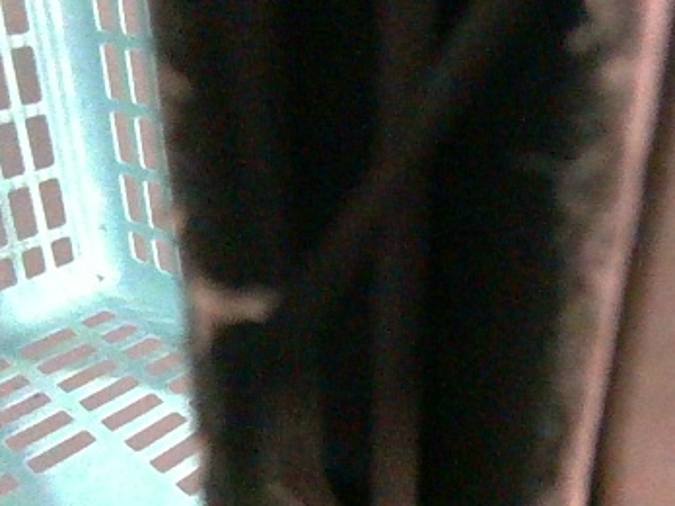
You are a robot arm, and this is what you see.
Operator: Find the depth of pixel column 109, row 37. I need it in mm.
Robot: That's 313 millimetres.
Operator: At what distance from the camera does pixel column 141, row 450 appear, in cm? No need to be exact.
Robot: Approximately 27 centimetres.
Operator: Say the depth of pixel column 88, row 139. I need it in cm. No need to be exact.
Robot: Somewhere near 34 centimetres.
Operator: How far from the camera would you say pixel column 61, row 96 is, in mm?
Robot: Approximately 328 millimetres.
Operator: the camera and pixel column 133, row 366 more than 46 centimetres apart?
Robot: No
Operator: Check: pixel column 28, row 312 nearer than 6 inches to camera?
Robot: No
